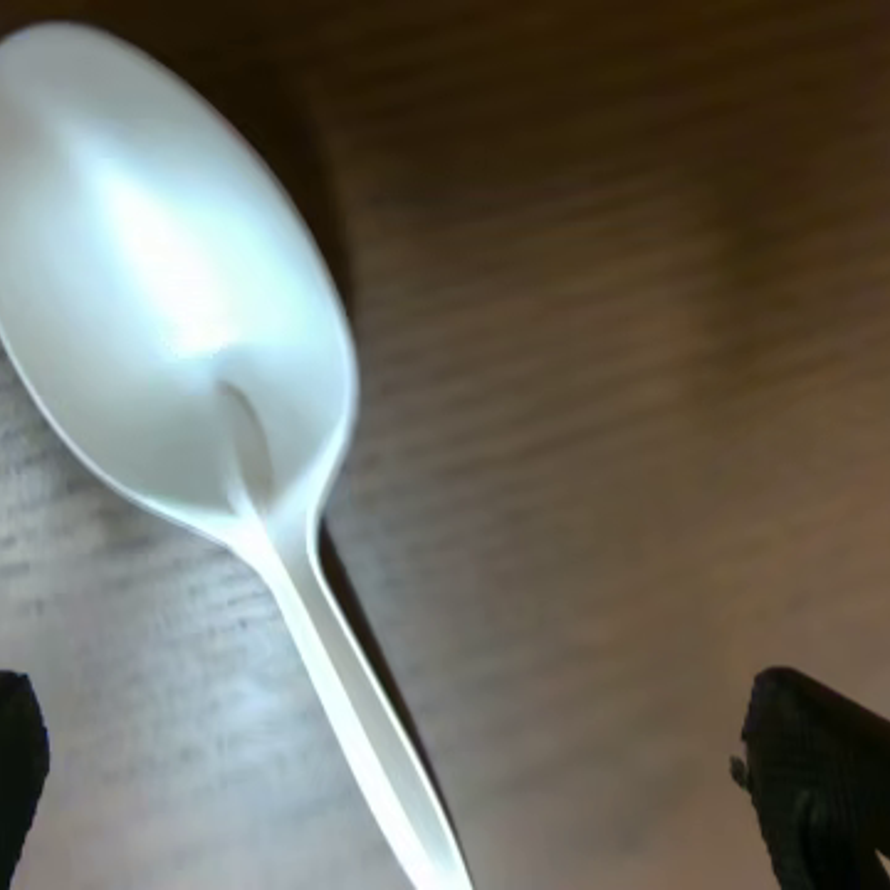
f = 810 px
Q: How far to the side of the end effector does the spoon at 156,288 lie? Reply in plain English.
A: Seen from the wrist camera, the spoon at 156,288 is offset from the fingertips by 0.026 meters left.
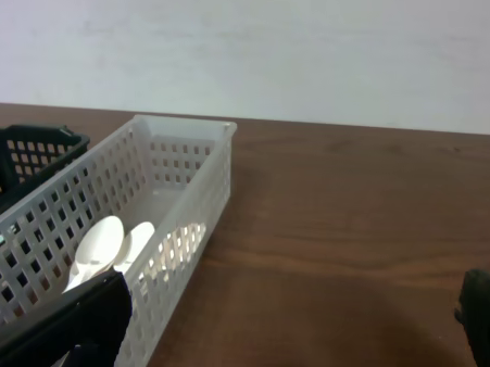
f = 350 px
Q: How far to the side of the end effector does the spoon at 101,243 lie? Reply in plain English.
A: Seen from the wrist camera, the spoon at 101,243 is offset from the fingertips by 0.171 meters left.
